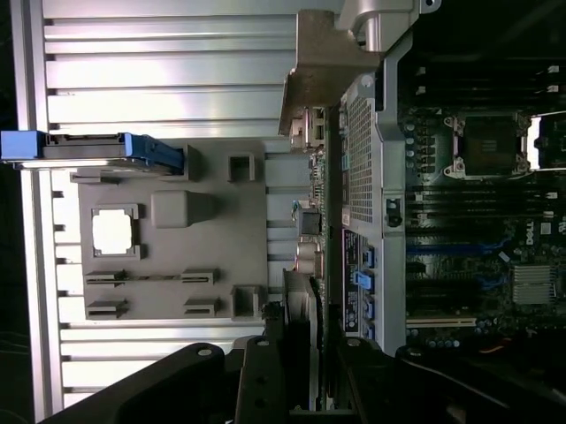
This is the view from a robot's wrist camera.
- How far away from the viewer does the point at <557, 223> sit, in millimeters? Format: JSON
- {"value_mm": 395}
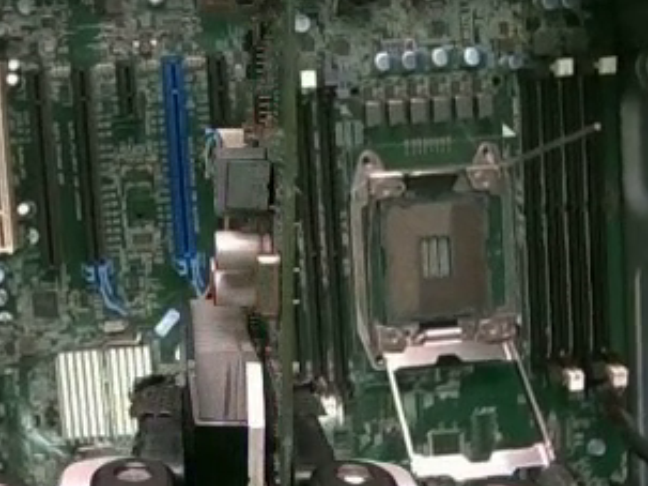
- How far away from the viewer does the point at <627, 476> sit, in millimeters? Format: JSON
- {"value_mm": 450}
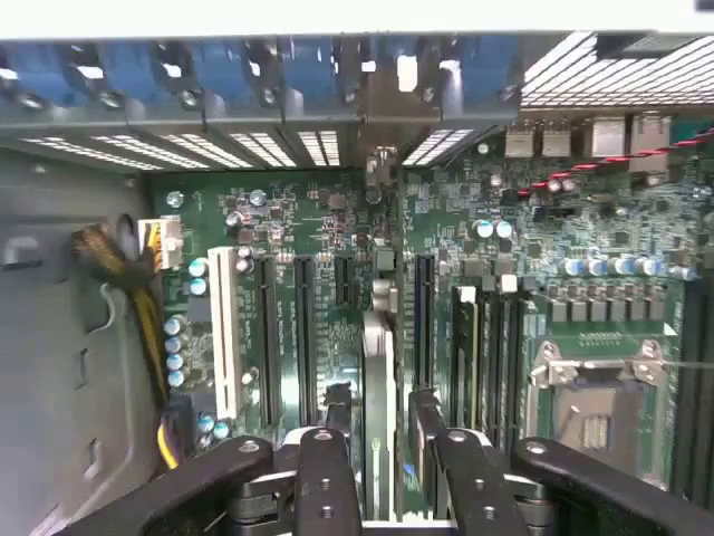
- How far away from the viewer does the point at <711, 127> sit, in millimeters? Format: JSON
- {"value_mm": 214}
